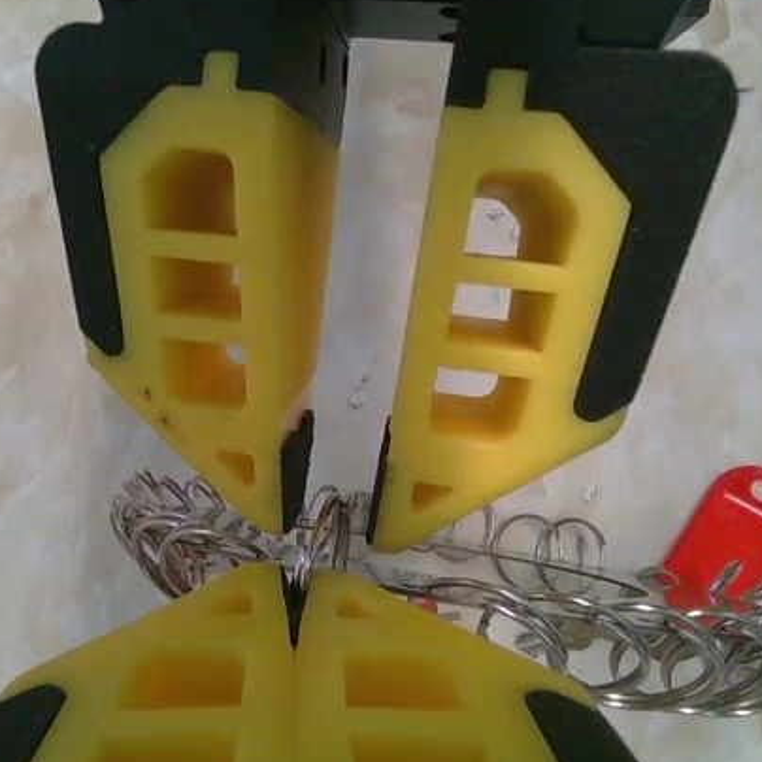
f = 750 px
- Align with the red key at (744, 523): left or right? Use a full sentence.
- To grasp the red key at (744, 523), the jaws have to slide right.
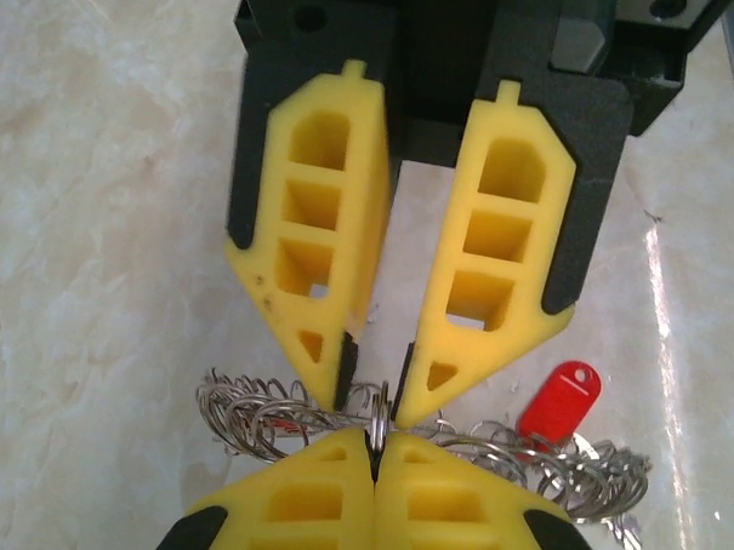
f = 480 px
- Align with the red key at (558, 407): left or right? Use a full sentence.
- To grasp the red key at (558, 407), the jaws have to slide right.
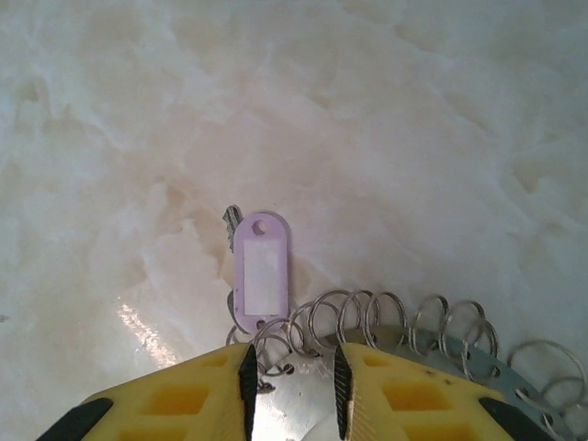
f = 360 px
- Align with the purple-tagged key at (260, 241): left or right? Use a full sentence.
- To grasp the purple-tagged key at (260, 241), the jaws have to slide left.
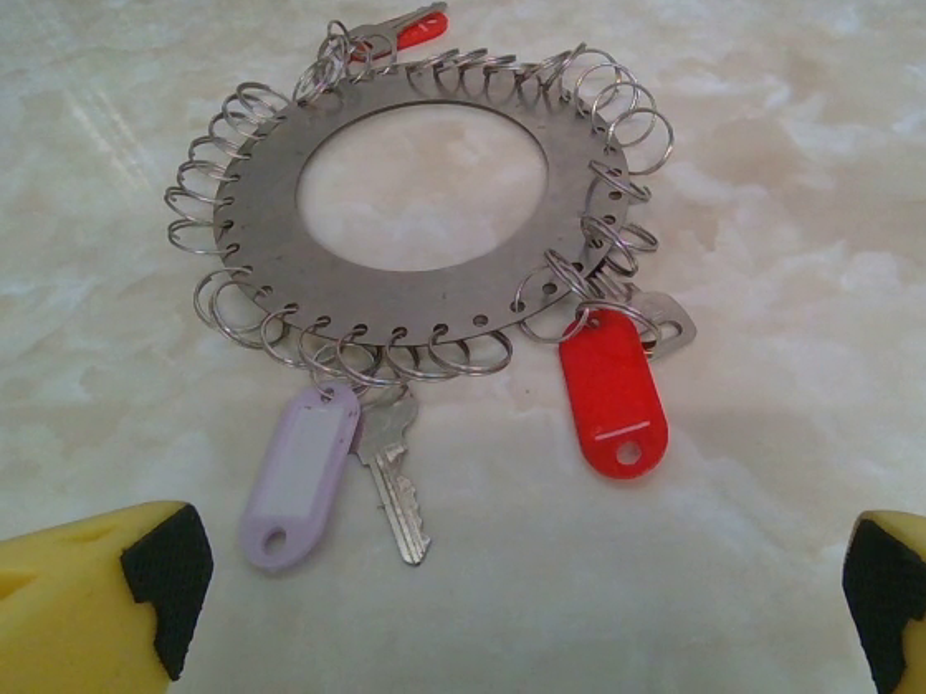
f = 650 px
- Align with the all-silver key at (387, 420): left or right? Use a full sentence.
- To grasp the all-silver key at (387, 420), the jaws have to slide left.
